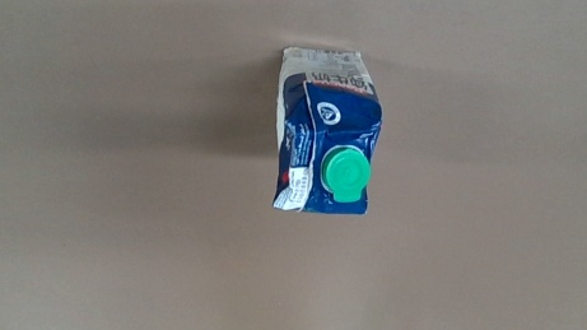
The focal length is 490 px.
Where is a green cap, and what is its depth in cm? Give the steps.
Position in the image: (344, 168)
Edge pixels: (346, 147), (346, 201)
Apparent size = 201 − 147 = 54 px
Actual size ≈ 3.6 cm
Depth = focal length × actual size ÷ apparent size = 490 × 3.6 ÷ 54 = 32.7 cm
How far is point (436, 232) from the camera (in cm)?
57.5
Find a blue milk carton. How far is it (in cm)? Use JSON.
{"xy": [330, 116], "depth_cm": 32.9}
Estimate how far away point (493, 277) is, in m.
0.601
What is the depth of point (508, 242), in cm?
57.9
